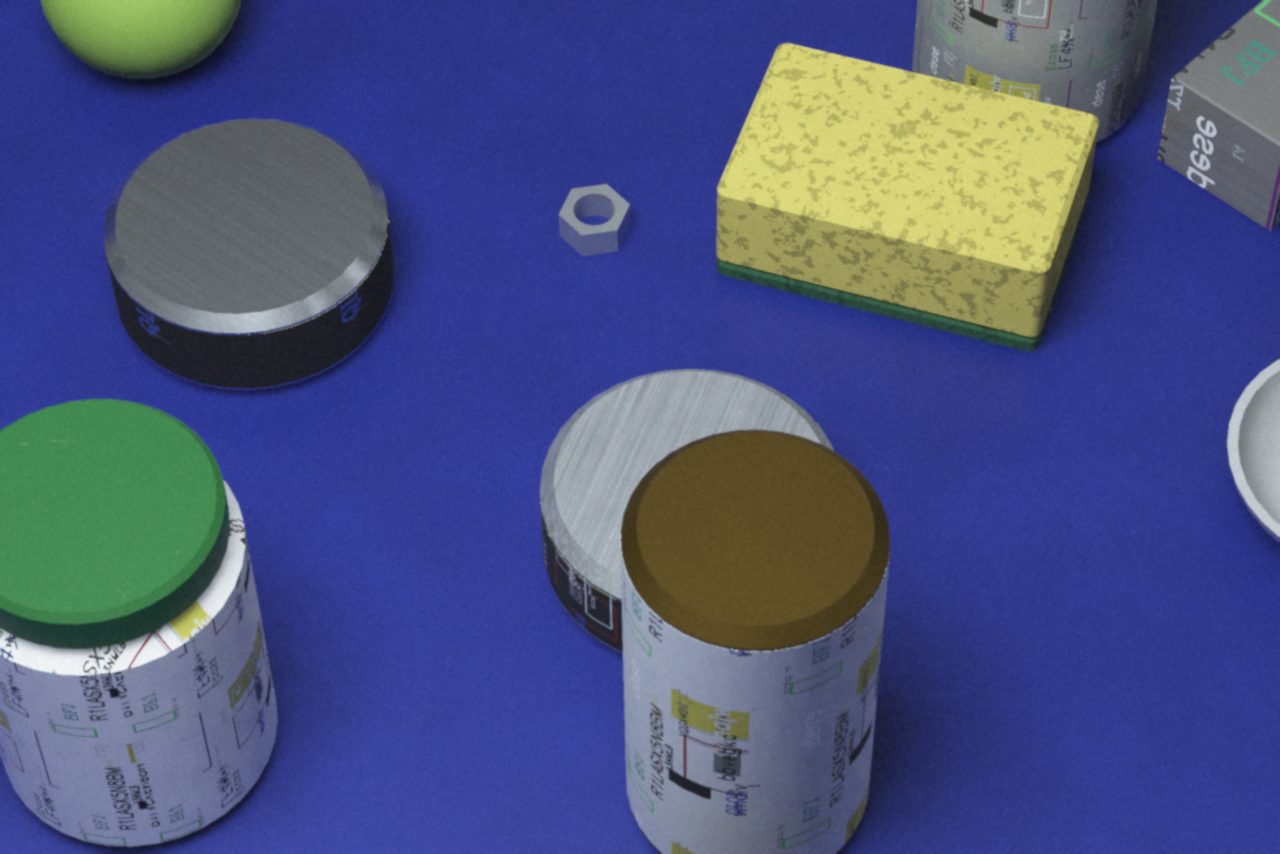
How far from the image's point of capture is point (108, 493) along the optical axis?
0.815 meters

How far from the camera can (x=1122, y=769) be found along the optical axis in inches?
35.10

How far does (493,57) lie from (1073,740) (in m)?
0.310

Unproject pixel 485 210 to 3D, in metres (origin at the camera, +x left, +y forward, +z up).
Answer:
(0.048, 1.017, 0.068)

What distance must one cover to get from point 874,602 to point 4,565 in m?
0.214

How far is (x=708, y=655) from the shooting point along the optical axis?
0.781 m

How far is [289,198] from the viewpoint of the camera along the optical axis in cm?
97.4

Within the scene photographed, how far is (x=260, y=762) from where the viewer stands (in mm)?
883

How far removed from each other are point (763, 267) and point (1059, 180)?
93mm

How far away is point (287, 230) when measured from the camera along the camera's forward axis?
96.7cm

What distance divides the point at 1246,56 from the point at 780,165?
0.497 feet

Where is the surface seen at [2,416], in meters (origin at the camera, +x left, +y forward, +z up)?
(0.190, 0.970, 0.003)

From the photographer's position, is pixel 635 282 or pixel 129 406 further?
pixel 635 282

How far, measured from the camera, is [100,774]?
84.4 cm

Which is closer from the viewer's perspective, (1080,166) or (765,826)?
(765,826)

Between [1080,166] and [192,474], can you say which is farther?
[1080,166]

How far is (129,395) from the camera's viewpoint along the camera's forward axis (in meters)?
0.974

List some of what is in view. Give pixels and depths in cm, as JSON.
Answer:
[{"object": "jar", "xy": [126, 626], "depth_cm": 79.9}]
